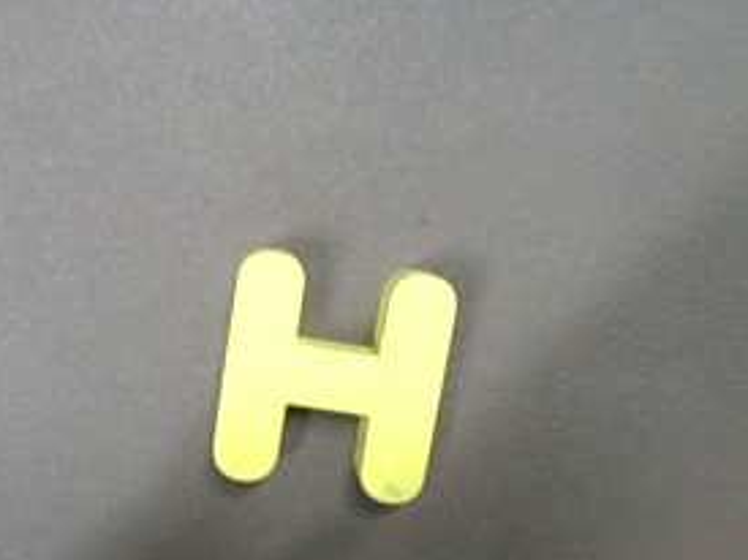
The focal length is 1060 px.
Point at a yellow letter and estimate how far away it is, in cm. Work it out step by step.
Location: (276, 368)
Edges: (227, 360), (439, 393)
Size in pixels = √((439 - 227)² + (393 - 360)²) = 215 px
Real size ≈ 2.9 cm
Depth = focal length × real size / size in pixels = 1060 × 2.9 / 215 = 14.3 cm
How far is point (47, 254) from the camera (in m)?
0.149
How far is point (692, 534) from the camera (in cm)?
15.3
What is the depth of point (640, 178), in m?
0.144
